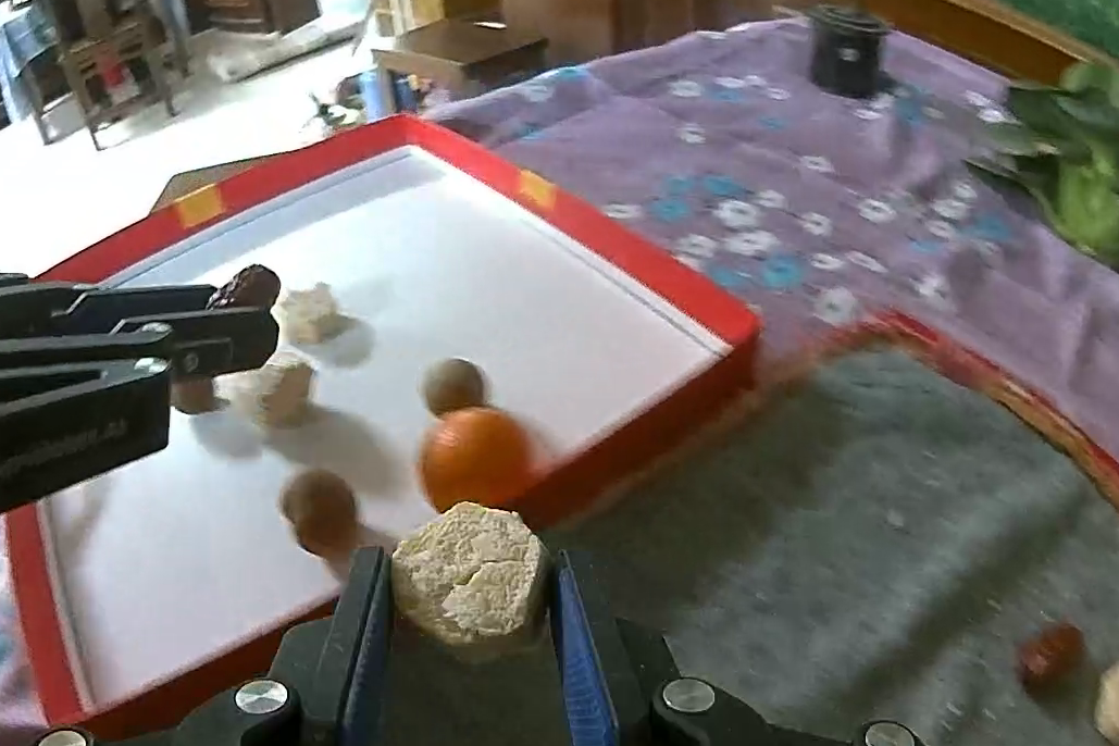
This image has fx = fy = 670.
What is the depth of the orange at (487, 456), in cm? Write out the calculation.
Actual size ≈ 3.2 cm
Opposite edges: (419, 462), (530, 453)
Size in the image = √((530 − 419)² + (462 − 453)²) = 111 px
Depth = focal length × actual size / size in the image = 670 × 3.2 / 111 = 19.3 cm
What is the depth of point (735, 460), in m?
0.211
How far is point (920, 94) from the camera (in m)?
0.415
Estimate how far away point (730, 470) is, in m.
0.209
